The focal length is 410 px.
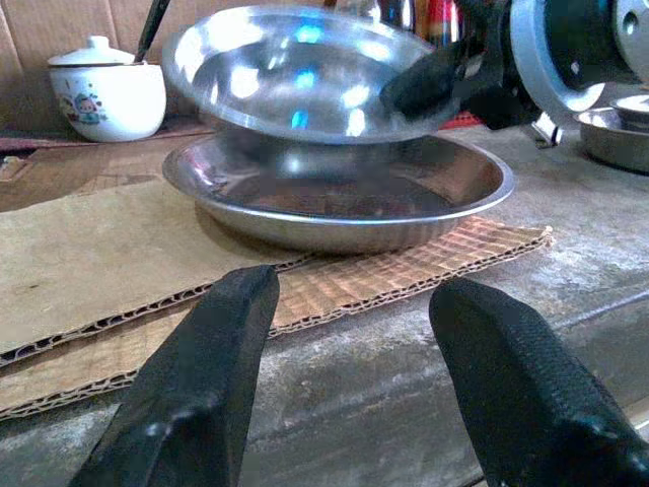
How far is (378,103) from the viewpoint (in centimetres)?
23.4

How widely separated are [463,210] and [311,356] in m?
0.084

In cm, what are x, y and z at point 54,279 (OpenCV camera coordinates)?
(-11.4, 1.5, 17.1)

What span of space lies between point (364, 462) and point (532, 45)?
16.3cm

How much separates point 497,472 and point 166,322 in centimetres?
11.5

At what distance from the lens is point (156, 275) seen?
0.172m

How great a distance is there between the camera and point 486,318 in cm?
7.9

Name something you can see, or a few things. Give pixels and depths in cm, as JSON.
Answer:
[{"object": "bowl", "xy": [295, 72], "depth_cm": 23.9}]

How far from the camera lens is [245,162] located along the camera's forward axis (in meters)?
0.264

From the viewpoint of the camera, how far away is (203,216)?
0.227 meters

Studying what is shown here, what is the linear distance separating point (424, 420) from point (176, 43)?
0.207 meters

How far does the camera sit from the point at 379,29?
25.0cm

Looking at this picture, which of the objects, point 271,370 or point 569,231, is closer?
point 271,370

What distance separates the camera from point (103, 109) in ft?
1.453

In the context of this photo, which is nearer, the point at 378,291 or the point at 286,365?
the point at 286,365

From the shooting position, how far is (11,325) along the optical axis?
141 millimetres

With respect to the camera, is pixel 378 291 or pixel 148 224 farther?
pixel 148 224

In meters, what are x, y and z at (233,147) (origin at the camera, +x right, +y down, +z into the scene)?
(-0.059, -0.060, 0.259)
